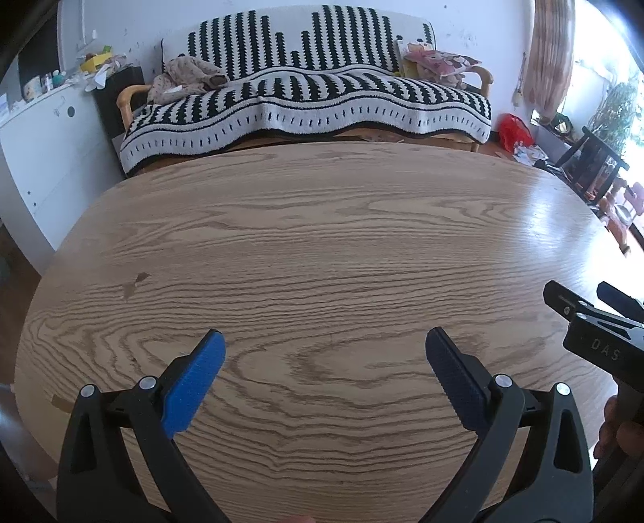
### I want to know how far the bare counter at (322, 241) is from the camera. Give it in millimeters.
About 252 mm.

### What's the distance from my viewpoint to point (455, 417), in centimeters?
About 13.7 cm.

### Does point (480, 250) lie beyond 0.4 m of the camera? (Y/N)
N.

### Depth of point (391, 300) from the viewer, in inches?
About 8.1 in.

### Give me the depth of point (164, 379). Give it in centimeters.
About 6.7 cm.

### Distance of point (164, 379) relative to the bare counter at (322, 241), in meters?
About 0.203 m.

